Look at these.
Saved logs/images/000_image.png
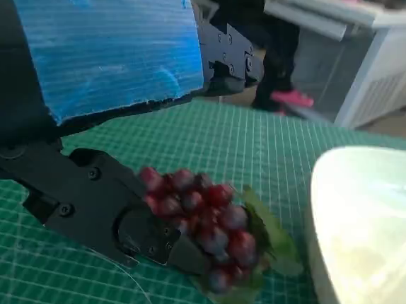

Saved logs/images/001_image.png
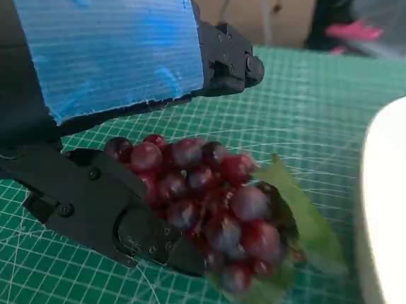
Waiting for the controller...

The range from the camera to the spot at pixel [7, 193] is twenty-one centimetres.
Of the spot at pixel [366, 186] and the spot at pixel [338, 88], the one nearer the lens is the spot at pixel [366, 186].
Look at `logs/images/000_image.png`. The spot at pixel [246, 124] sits thirty-nine centimetres from the camera.
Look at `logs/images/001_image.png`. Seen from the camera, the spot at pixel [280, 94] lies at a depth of twenty-seven centimetres.
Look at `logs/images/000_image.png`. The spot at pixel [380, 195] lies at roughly twenty-nine centimetres from the camera.
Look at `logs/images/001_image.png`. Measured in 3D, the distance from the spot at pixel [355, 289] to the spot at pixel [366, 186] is six centimetres.
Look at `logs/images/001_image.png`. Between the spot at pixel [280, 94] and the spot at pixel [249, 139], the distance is seven centimetres.
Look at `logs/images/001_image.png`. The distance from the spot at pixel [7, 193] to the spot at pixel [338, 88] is thirty centimetres.
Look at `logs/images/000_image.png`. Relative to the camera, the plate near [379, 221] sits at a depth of twenty-seven centimetres.
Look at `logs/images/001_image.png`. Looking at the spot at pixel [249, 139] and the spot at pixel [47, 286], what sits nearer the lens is the spot at pixel [47, 286].
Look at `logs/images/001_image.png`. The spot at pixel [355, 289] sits fifteen centimetres from the camera.
